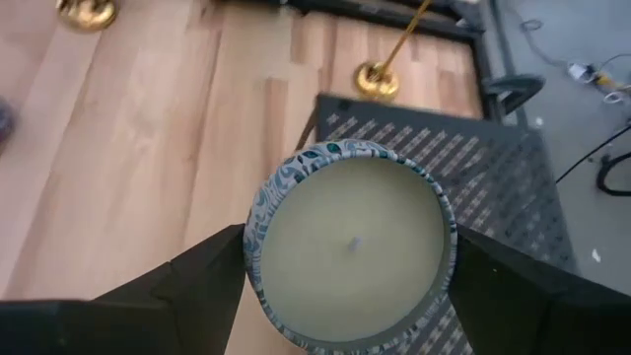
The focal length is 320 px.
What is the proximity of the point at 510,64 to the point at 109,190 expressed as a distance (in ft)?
7.073

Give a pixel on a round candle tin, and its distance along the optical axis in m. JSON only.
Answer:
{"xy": [351, 245], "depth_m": 0.094}

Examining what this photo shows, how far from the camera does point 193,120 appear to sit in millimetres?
373

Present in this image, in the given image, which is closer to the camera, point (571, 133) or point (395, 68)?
point (395, 68)

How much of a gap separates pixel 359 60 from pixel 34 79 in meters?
0.396

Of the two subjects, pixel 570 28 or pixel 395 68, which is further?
pixel 570 28

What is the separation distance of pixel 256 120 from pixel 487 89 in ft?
1.114

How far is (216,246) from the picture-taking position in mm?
81

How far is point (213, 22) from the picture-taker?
1.409 feet

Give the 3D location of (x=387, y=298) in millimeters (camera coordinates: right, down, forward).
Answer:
(23, 35, 95)

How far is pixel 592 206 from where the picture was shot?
159.0 centimetres

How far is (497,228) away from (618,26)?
3008 millimetres

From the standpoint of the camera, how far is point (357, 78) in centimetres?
44.1

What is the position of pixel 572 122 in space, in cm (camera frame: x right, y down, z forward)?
(146.7, -31.9, 178.4)

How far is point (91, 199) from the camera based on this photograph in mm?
319

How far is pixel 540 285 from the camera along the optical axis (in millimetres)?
64

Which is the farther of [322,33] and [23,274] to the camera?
[322,33]

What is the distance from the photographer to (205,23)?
427mm
